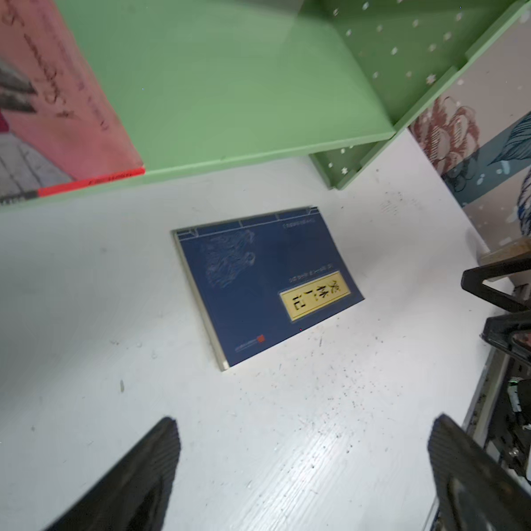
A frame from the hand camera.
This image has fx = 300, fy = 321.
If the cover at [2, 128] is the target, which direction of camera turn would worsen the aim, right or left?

right

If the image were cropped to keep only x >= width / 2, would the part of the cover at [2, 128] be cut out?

yes

